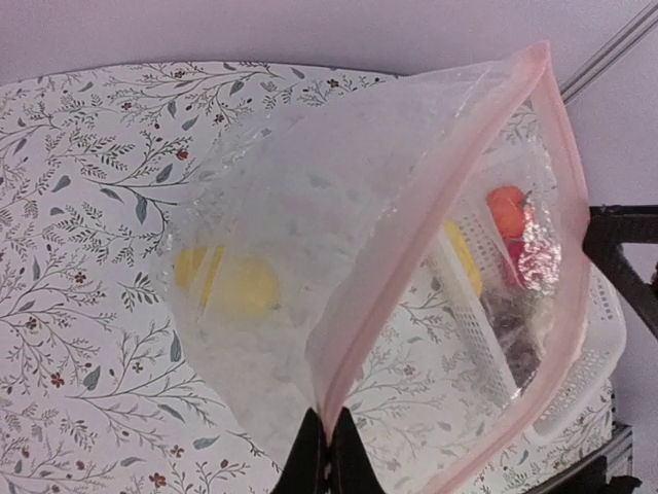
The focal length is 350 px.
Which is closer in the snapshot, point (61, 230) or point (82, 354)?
point (82, 354)

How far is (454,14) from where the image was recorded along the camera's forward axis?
1.442ft

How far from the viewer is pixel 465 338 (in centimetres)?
40.5

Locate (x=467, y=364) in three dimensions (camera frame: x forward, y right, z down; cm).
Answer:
(39.8, 17.7, 15.3)

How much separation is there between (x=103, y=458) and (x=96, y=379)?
0.095 meters

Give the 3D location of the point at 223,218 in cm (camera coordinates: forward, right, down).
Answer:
(39.3, -11.8, -2.8)

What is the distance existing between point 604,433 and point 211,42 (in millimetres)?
956

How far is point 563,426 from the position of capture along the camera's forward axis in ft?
1.061

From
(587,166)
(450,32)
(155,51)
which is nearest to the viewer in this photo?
(155,51)

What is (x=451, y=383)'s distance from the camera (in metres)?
0.389

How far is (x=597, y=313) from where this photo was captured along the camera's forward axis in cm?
42.0

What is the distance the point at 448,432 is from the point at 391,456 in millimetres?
79

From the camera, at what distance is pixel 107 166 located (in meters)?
0.391

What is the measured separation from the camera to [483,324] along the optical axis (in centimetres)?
39.6

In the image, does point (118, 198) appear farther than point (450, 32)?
No

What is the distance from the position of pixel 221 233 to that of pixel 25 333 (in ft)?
0.935

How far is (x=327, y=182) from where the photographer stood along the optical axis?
37.9cm

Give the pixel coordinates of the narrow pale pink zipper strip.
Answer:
(413, 255)
